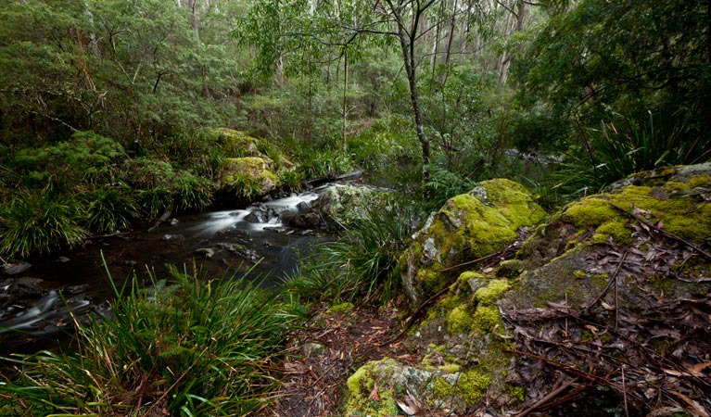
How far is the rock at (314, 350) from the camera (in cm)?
271.8
